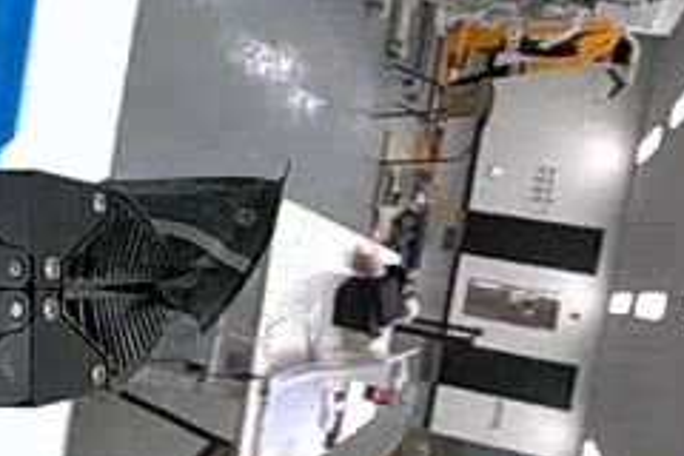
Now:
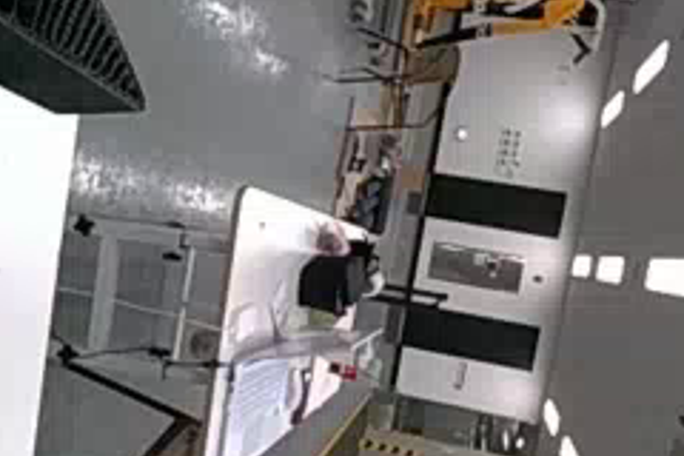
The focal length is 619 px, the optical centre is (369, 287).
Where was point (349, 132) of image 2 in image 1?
[384, 166]
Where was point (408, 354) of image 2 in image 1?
[444, 393]
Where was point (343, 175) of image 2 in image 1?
[378, 209]
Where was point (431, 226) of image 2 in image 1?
[466, 262]
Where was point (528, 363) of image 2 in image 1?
[567, 403]
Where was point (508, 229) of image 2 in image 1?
[544, 266]
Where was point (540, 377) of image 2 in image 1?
[579, 417]
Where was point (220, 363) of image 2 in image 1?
[254, 375]
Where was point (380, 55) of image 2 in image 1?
[415, 91]
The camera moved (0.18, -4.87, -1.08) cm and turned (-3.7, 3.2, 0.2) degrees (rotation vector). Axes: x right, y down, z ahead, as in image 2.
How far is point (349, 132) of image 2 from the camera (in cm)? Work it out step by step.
Same point in image 1: (384, 166)
Lens distortion: small
With the camera's turn undone = (384, 166) rotated by (3.7, -3.2, -0.2) degrees = (349, 124)
Disparity in y = 124 - 132 = -8 px, too small to triangulate
Estimated depth ≈ 448.2 cm
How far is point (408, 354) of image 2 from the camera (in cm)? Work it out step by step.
Same point in image 1: (444, 393)
Lens distortion: small
With the camera's turn undone = (444, 393) rotated by (3.7, -3.2, -0.2) degrees = (409, 352)
Disparity in y = 352 - 354 = -2 px, too small to triangulate
Estimated depth ≈ 912.5 cm
